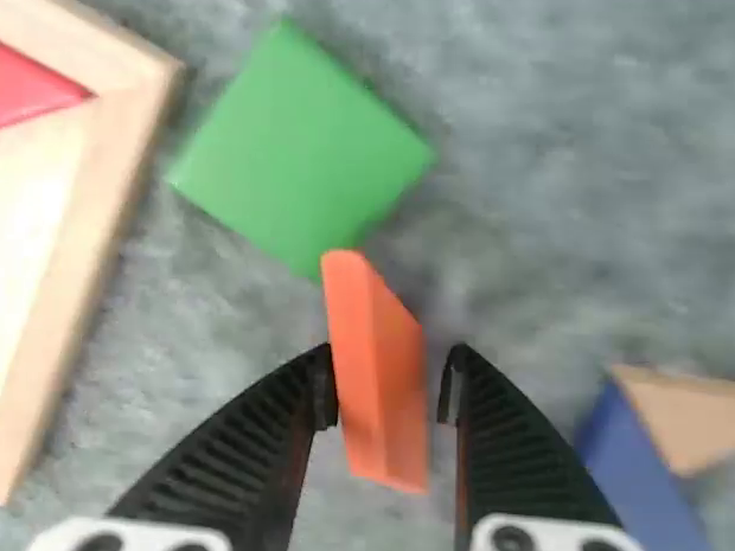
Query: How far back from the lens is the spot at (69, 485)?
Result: ~148 mm
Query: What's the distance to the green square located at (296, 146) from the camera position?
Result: ~95 mm
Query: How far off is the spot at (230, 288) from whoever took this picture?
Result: ~119 mm
